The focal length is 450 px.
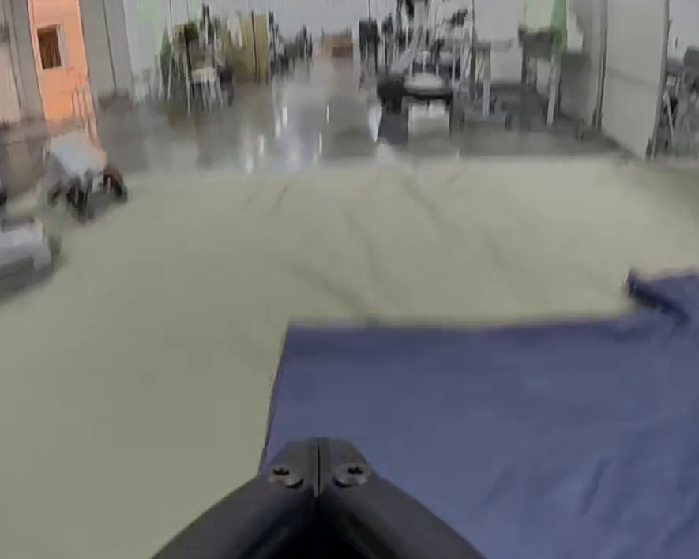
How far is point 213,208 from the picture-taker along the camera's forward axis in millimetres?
812

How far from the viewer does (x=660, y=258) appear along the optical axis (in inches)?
23.48

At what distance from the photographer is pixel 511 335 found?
0.464 metres

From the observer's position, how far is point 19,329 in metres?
0.469

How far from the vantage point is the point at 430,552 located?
6.9 centimetres

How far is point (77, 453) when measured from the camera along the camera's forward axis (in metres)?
0.322

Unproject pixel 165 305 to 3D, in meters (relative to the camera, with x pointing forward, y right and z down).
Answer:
(0.525, -0.228, 0.034)

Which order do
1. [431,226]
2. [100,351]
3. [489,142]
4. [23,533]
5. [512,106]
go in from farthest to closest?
[512,106], [489,142], [431,226], [100,351], [23,533]

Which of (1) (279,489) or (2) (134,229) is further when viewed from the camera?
(2) (134,229)

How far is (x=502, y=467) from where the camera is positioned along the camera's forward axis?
0.322m

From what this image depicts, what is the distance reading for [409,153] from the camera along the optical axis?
2935 millimetres

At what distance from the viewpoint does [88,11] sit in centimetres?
514.7

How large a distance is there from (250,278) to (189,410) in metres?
0.239

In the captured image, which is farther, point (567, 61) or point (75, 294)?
point (567, 61)

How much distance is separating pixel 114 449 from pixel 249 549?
330mm

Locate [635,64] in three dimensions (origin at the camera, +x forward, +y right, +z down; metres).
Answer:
(2.422, 1.978, -1.411)

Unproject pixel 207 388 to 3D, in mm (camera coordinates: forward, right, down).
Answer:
(402, -133, 104)

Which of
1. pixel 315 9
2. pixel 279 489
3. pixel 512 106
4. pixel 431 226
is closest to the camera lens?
pixel 279 489

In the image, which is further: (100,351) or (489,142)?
(489,142)

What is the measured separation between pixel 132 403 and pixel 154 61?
22.720 ft

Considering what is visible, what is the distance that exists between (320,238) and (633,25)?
10.018 ft

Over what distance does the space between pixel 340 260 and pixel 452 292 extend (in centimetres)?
16.4

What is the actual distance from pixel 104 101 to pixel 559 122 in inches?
243.62
